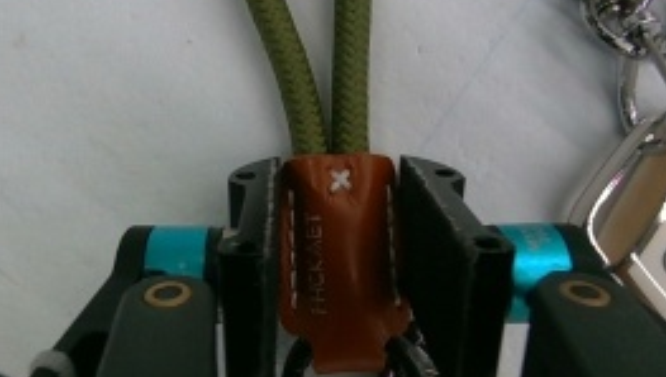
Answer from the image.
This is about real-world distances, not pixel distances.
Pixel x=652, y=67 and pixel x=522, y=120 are 2.8 centimeters apart.
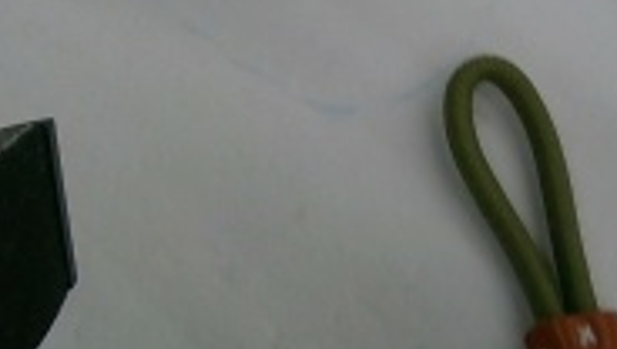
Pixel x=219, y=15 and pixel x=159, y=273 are 7.1 centimeters apart.
